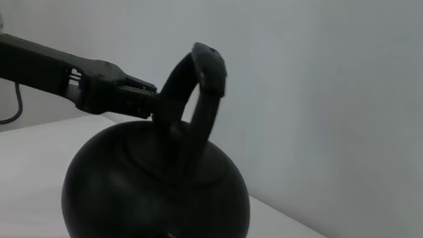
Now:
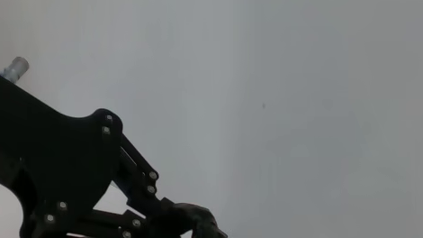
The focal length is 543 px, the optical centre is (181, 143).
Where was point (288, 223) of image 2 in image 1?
[362, 191]
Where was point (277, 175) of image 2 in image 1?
[352, 142]
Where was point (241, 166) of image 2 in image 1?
[312, 132]
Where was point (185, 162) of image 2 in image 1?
[251, 129]
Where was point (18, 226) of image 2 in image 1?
hidden
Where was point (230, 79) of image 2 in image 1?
[302, 42]
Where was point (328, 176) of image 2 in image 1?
[408, 142]
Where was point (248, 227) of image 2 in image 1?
[318, 195]
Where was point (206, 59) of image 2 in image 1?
[275, 21]
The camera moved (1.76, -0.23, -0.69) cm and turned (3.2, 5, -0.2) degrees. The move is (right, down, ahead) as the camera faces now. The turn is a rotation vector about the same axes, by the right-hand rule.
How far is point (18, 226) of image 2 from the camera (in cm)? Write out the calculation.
Same point in image 1: hidden, so can't triangulate
Estimated depth ≈ 57.7 cm
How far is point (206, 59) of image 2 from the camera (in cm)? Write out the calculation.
Same point in image 1: (275, 21)
Lens distortion: small
Corrected for the turn = (275, 21) rotated by (-3.2, -5, 0.2) degrees = (226, 54)
Parallax in x = 226 − 206 = 20 px
Pixels from centre = 226 − 181 = 45 px
Depth = (focal length × move right − pixels from centre × move ahead) ÷ parallax = (543 × 1.76 − 45 × (-0.69)) ÷ 20 = (955.68 − (-31.05)) ÷ 20 = 986.73 ÷ 20 = 49.3 cm
